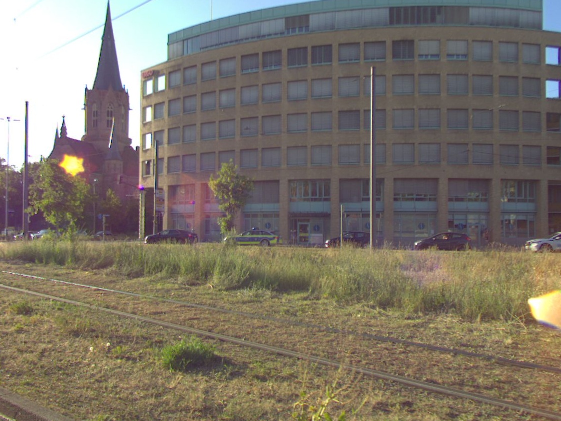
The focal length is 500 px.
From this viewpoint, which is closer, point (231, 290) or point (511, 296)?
point (511, 296)

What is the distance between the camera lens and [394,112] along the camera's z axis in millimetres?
52878

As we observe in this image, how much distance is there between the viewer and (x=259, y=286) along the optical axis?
10684mm

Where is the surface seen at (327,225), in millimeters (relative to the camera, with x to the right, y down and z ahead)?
(4943, 1576, 53800)

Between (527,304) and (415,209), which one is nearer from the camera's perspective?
(527,304)

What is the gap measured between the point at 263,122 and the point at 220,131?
5463 mm

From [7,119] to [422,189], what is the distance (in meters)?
48.3

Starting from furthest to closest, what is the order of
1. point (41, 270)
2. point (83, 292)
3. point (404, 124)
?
point (404, 124), point (41, 270), point (83, 292)

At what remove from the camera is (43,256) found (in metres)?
18.2

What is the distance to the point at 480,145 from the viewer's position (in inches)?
2090

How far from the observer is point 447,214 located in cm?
5229

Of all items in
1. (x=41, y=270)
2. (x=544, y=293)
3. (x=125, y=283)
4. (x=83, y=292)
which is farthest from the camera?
(x=41, y=270)

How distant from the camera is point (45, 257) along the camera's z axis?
58.2 ft

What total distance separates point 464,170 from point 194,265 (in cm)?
4527

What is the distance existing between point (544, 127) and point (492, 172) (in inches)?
306

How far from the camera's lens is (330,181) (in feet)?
176

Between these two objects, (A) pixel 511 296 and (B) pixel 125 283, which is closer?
(A) pixel 511 296

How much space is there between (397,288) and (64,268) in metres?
10.9

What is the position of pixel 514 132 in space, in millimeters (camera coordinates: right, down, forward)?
(24103, -7804, 53657)

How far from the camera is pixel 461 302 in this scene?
852 centimetres

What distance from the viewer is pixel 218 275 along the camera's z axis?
11.7m

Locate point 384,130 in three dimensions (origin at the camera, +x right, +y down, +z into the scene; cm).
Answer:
(1068, -801, 5261)

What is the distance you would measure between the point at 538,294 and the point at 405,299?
220cm
